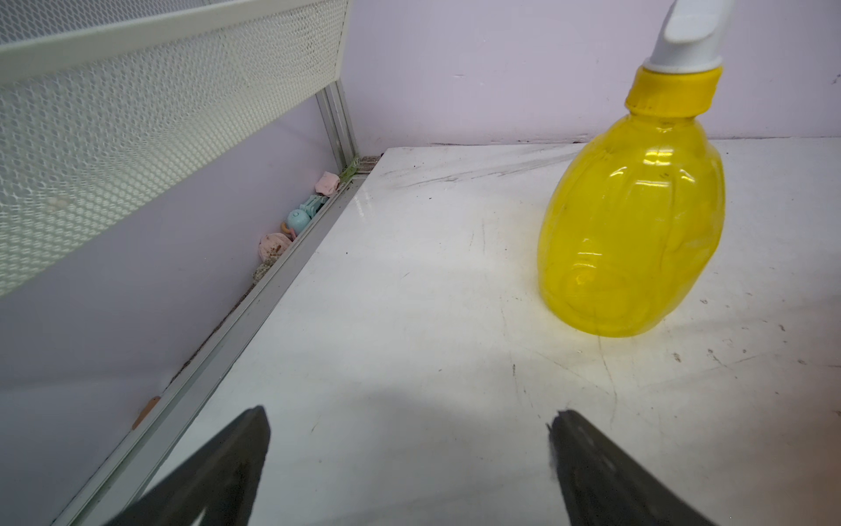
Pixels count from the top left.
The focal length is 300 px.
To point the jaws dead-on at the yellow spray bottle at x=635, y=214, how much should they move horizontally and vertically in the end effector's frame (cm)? In gripper coordinates, pointing the fingers straight at the yellow spray bottle at x=635, y=214 calls for a shift of 10.7 centimeters to the right and 4.1 centimeters up.
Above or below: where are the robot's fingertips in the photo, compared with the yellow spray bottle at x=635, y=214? In the photo, the robot's fingertips are below the yellow spray bottle at x=635, y=214.
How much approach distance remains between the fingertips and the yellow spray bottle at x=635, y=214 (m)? Depth-wise, along the approach, the yellow spray bottle at x=635, y=214 lies in front of the fingers by 0.075 meters.
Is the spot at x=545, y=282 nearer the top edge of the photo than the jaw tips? Yes.
